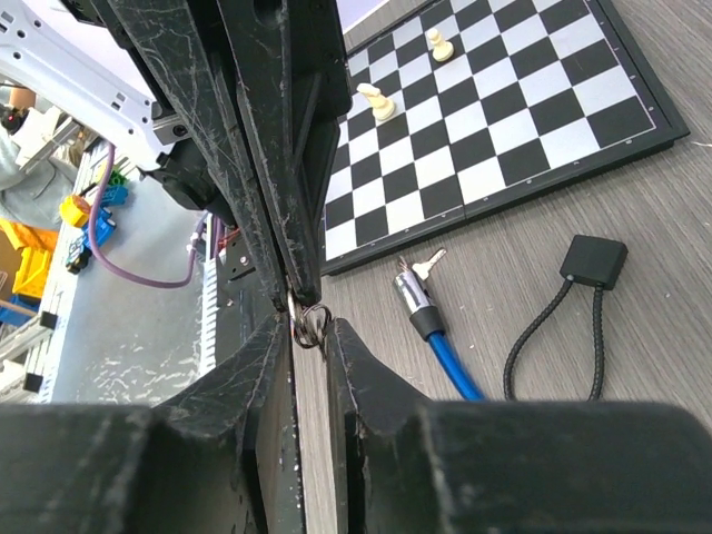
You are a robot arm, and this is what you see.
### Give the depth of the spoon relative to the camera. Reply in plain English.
No spoon in view, so I can't say.

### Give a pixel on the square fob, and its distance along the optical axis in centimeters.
(593, 261), 34.0 cm

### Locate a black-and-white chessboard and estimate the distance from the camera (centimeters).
(510, 124), 42.7 cm

